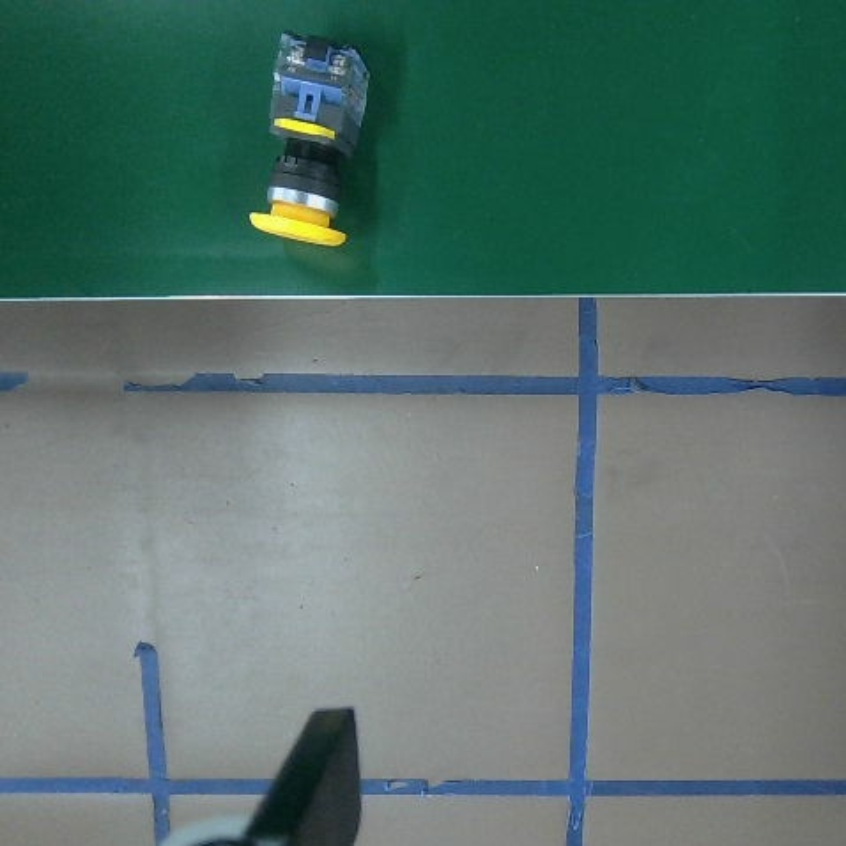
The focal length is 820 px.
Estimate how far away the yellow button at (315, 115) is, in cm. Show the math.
Real size ≈ 8.0 cm
Endpoints: (296, 239), (327, 43)
Size in the image = √((327 - 296)² + (239 - 43)²) = 198 px
Depth = focal length × real size / size in the image = 820 × 8.0 / 198 = 33.1 cm
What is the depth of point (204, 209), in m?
0.358
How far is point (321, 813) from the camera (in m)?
0.121
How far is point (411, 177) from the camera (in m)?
0.357
